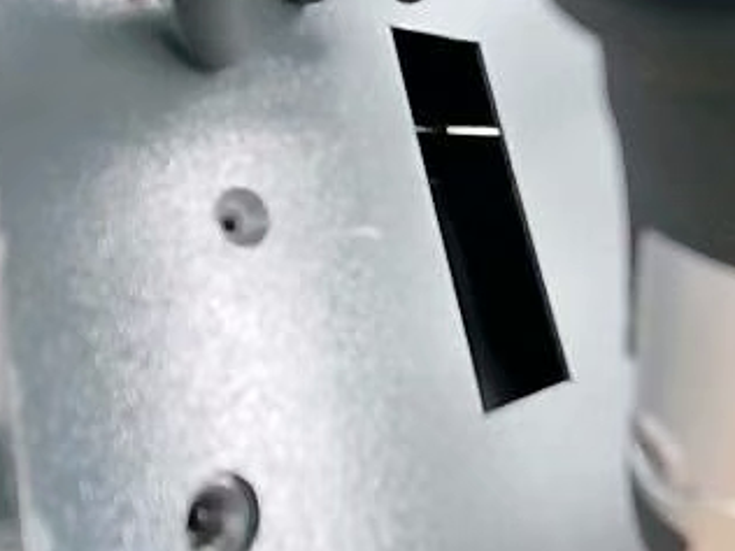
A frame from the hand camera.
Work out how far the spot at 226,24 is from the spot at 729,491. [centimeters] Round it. 11 cm
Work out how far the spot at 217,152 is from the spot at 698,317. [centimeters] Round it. 10 cm
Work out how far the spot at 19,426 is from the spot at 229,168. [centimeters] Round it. 6 cm
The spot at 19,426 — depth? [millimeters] 116 mm
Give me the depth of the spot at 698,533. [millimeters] 75 mm
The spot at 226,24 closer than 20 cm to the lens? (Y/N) Y
